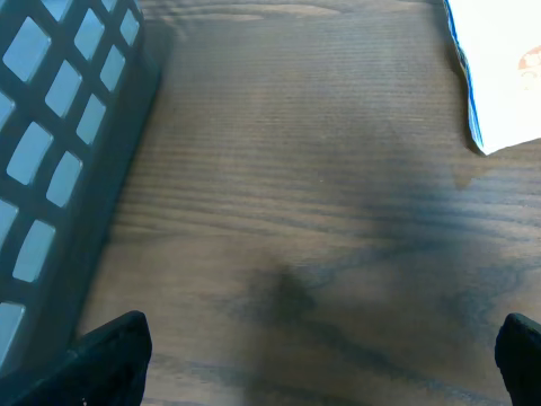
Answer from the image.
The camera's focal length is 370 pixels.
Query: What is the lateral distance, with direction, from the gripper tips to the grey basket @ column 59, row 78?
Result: Maybe 11.6 centimeters to the left.
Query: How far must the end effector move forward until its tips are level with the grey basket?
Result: Estimated 9.9 centimeters.
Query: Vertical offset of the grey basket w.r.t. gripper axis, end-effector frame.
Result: Moving 5.1 centimeters up aligns it.
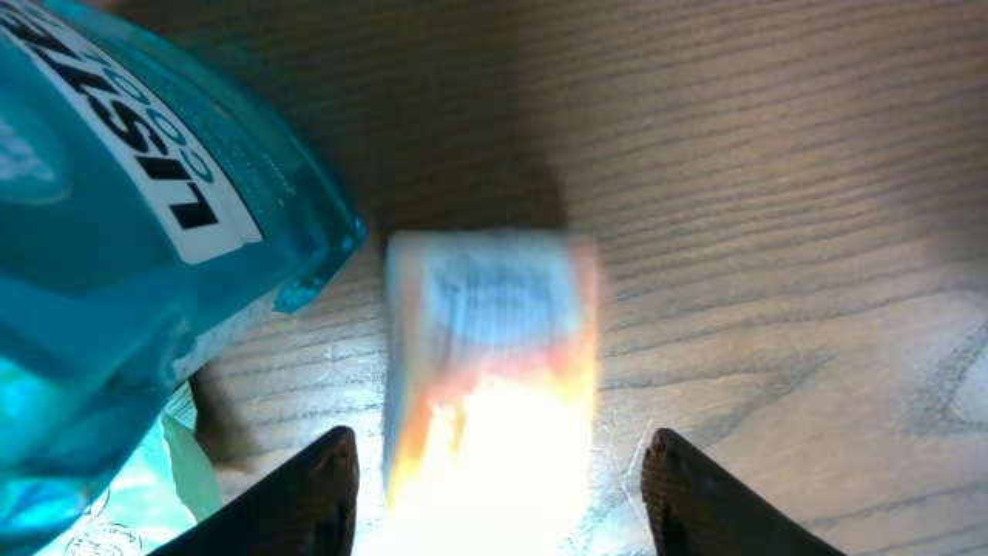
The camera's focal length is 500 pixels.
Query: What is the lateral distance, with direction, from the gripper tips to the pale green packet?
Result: Maybe 7.8 centimeters to the left.
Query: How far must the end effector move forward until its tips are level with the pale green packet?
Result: Estimated 1.1 centimeters.
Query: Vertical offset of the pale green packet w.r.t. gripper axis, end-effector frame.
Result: Moving 2.5 centimeters down aligns it.
